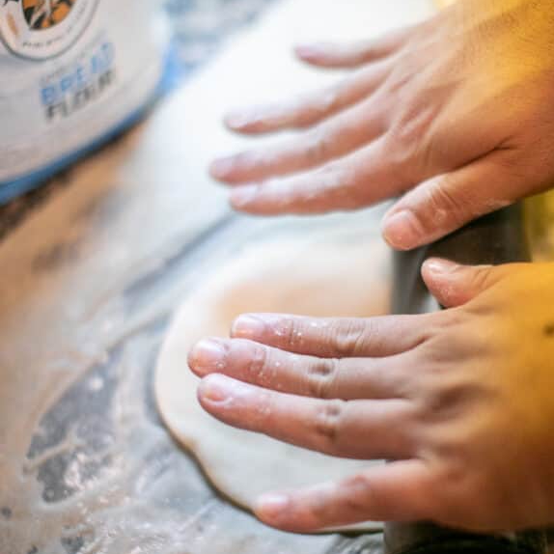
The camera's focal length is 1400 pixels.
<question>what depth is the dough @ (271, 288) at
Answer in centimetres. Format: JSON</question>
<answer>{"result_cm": 64.0}</answer>
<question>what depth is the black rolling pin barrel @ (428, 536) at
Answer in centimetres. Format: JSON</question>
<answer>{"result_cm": 50.6}</answer>
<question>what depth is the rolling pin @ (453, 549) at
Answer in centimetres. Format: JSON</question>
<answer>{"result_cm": 50.4}</answer>
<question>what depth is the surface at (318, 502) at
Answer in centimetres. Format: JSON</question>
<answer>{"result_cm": 49.6}</answer>
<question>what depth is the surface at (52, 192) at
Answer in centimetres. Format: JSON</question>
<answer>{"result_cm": 70.1}</answer>
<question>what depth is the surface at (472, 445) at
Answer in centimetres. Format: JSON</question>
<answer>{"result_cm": 47.5}</answer>
